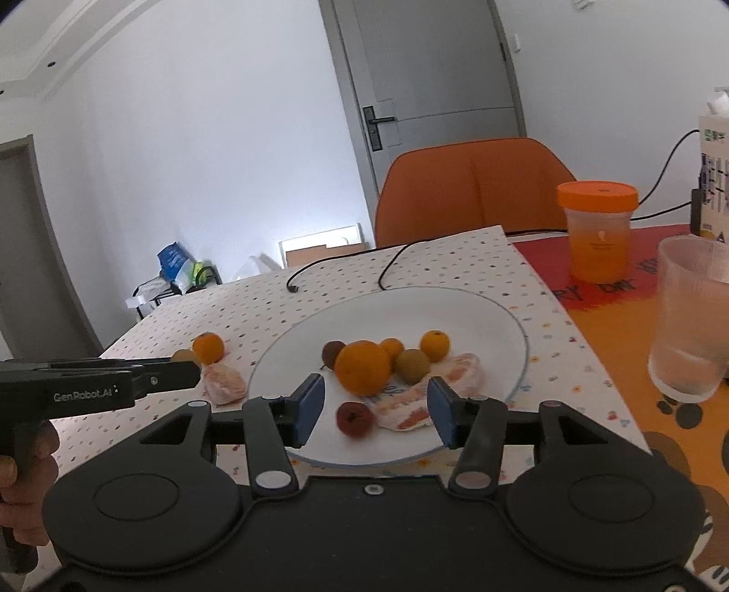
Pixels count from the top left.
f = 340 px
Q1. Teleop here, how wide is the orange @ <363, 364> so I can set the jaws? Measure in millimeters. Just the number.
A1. 42

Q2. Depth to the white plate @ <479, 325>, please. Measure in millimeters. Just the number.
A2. 270

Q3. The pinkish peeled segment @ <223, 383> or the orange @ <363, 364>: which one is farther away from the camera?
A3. pinkish peeled segment

